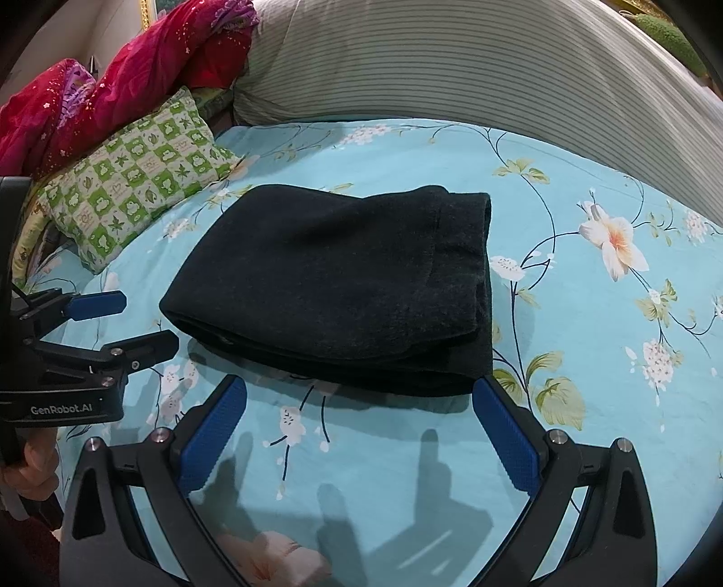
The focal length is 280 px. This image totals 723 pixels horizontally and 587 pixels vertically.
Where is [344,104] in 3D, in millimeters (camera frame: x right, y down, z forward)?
(-25, -329, 388)

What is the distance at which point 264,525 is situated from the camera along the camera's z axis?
110mm

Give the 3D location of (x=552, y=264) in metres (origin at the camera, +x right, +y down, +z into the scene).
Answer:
(0.171, -0.031, 0.202)

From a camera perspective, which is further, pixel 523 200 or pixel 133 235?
pixel 133 235

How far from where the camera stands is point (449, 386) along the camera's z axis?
0.476ft

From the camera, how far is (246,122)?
1.630ft

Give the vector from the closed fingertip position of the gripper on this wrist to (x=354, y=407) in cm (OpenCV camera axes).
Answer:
(-0.4, 2.7, 2.6)

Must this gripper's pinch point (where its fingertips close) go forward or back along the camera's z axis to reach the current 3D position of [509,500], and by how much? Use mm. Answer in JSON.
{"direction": "back", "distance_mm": 25}

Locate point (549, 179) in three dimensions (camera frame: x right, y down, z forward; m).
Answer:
(0.226, -0.143, 0.251)

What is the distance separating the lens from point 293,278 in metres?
0.162

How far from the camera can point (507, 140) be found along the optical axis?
283mm

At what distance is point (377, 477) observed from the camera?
127 millimetres

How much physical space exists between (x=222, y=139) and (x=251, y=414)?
56.5 centimetres

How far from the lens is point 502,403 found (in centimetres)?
8.8

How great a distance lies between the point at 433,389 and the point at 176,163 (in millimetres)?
461

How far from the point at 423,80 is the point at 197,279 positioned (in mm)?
398

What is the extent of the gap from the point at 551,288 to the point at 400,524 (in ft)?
0.660

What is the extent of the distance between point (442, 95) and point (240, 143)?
0.383 meters

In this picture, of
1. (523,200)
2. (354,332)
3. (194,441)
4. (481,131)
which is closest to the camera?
(194,441)

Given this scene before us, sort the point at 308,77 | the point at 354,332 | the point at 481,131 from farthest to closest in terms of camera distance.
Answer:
the point at 308,77 > the point at 481,131 > the point at 354,332

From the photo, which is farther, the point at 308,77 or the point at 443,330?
the point at 308,77

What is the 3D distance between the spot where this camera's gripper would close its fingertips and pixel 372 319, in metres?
0.027

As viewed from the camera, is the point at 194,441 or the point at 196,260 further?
the point at 196,260

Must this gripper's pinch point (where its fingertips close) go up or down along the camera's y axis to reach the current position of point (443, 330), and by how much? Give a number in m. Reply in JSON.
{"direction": "up", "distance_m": 0.024}

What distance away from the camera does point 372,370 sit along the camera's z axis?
15.0 centimetres

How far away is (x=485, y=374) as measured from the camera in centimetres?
12.3

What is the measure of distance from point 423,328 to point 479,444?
81 mm
